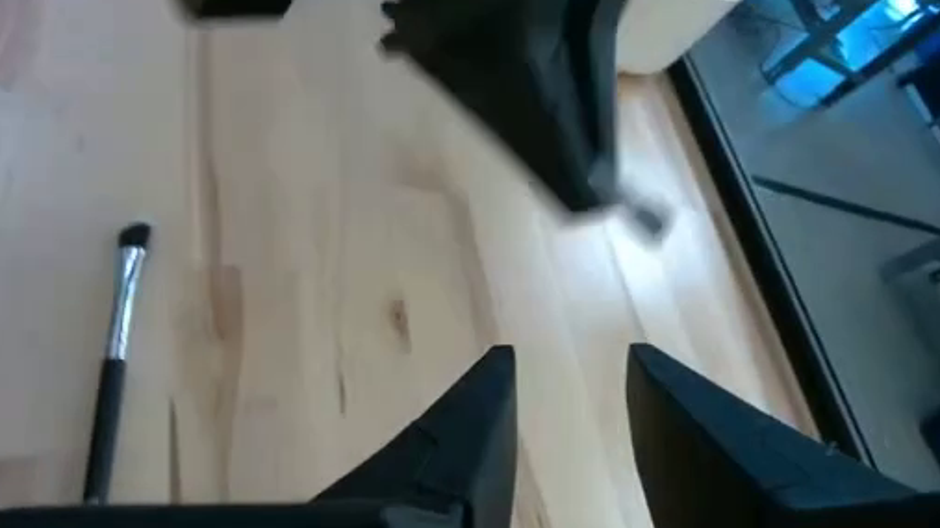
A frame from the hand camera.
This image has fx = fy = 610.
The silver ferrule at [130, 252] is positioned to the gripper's left.
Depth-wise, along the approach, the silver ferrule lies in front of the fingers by 0.096 m.
